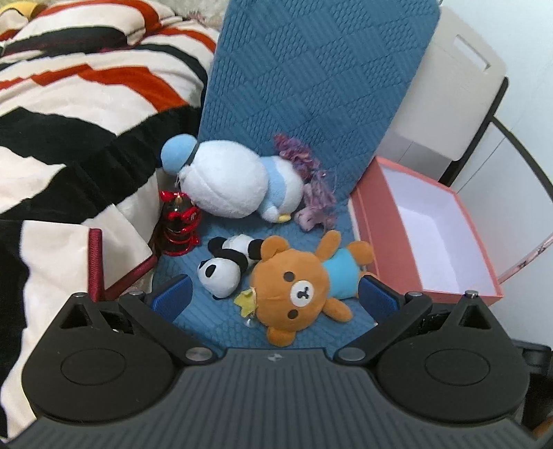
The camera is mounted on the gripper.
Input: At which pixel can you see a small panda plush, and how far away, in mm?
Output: x=225, y=266, 350 millimetres
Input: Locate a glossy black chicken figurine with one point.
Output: can't see any glossy black chicken figurine
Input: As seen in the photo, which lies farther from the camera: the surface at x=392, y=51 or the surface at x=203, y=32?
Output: the surface at x=203, y=32
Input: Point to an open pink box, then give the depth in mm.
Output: x=380, y=235, 483 millimetres
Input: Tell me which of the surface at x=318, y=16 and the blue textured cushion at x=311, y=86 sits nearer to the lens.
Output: the surface at x=318, y=16
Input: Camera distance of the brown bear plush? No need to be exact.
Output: 347 millimetres
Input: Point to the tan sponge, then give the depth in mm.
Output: not in frame
